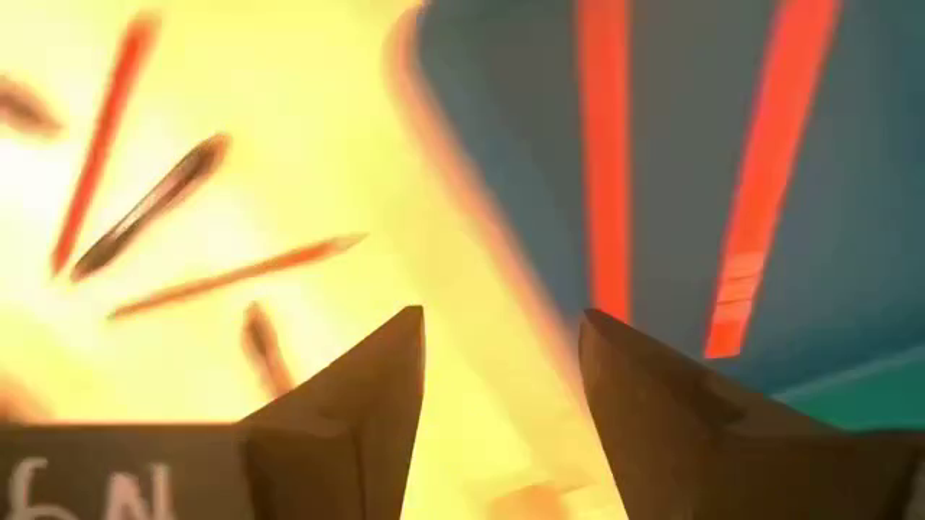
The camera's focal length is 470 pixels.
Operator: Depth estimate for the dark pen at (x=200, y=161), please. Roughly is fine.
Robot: approx. 25 cm
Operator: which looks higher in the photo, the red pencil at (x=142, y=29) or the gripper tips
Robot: the red pencil at (x=142, y=29)
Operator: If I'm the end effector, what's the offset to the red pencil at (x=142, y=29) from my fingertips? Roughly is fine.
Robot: left: 16 cm, up: 8 cm, forward: 15 cm
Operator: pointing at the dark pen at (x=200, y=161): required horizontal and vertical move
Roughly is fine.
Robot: left: 15 cm, up: 2 cm
